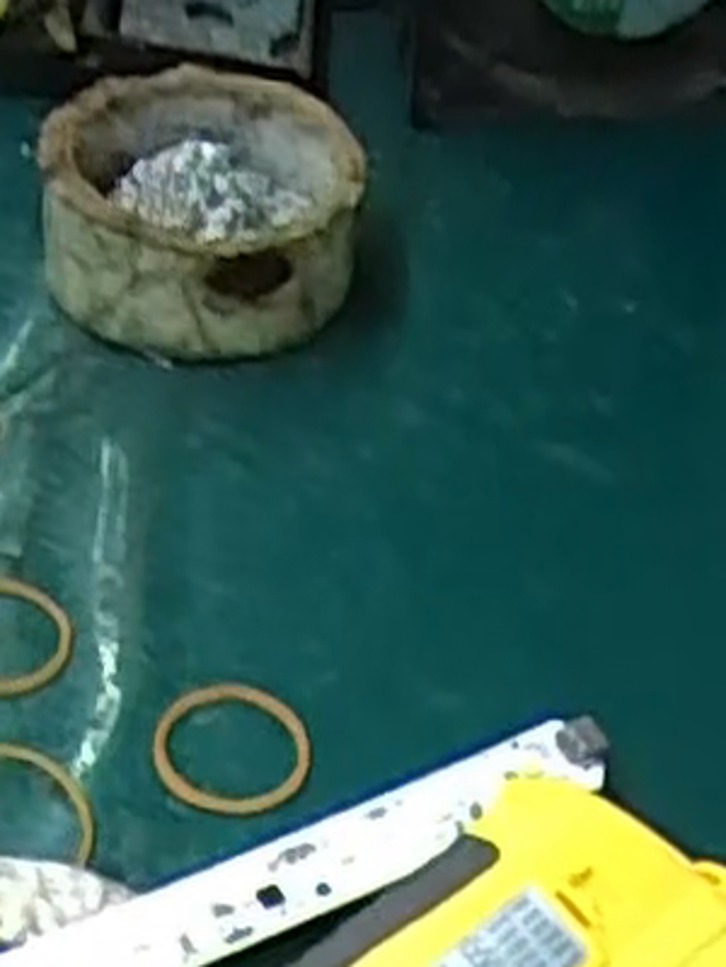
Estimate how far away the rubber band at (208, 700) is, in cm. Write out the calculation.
Endpoints: (151, 750), (312, 750)
Physical size ≈ 3.2 cm
Size in pixels = 312 − 151 = 161 px
Focal length ≈ 1800 px
Depth = focal length × physical size ÷ size in pixels = 1800 × 3.2 ÷ 161 = 35.8 cm
